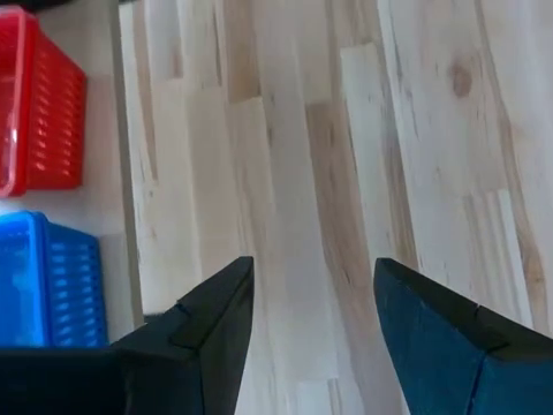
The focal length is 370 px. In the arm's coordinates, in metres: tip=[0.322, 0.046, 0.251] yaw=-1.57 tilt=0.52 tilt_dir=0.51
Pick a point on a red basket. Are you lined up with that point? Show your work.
Red basket: pixel (1, 87)
Going straight down, the gripper lands at: (372, 257)
Gap right in the picture ~ -0.283 m
Gap up in the picture ~ 0.139 m
Picture right, in the arm's axes = (cos(yaw), sin(yaw)) = (cos(-1.57), sin(-1.57)) = (0.001, -1.000)
Picture up, in the arm's axes = (-sin(yaw), cos(yaw)) = (1.000, 0.001)
Move = gap right * picture right + gap up * picture up = -0.283 * (0.001, -1.000) + 0.139 * (1.000, 0.001) = (0.139, 0.283) m
Goal = tip + move = (0.322, 0.046) + (0.139, 0.283) = (0.461, 0.329) m
Length of the move = sqrt(0.139**2 + 0.283**2) = 0.315 m
Lined up (within 0.02 m)? 0.315 >= 0.02, so no
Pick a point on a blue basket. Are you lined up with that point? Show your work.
Blue basket: pixel (9, 277)
Going straight down, the gripper lands at: (372, 257)
Gap right in the picture ~ -0.266 m
Gap up in the picture ~ -0.014 m
Picture right, in the arm's axes = (cos(yaw), sin(yaw)) = (cos(-1.57), sin(-1.57)) = (0.001, -1.000)
Picture up, in the arm's axes = (-sin(yaw), cos(yaw)) = (1.000, 0.001)
Move = gap right * picture right + gap up * picture up = -0.266 * (0.001, -1.000) + (-0.014) * (1.000, 0.001) = (-0.014, 0.266) m
Goal = tip + move = (0.322, 0.046) + (-0.014, 0.266) = (0.308, 0.312) m
Length of the move = sqrt((-0.014)**2 + 0.266**2) = 0.266 m
Lined up (within 0.02 m)? 0.266 >= 0.02, so no
